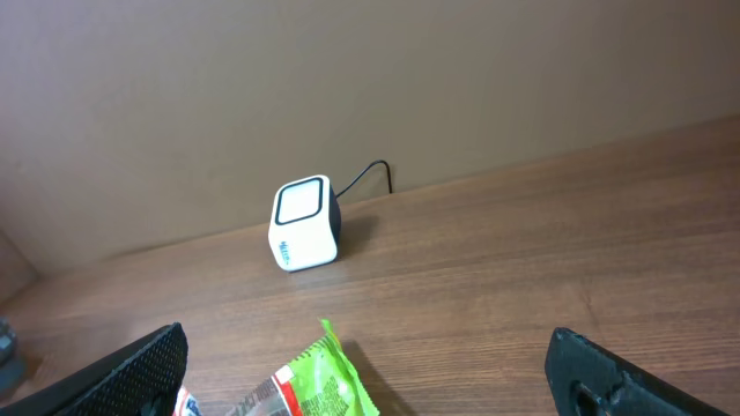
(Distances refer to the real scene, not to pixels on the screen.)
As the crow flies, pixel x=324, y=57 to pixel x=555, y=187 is 371 millimeters.
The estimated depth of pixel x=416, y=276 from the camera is 416 millimeters.
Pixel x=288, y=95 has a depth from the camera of 588 millimeters.
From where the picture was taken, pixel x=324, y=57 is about 551 millimeters away.
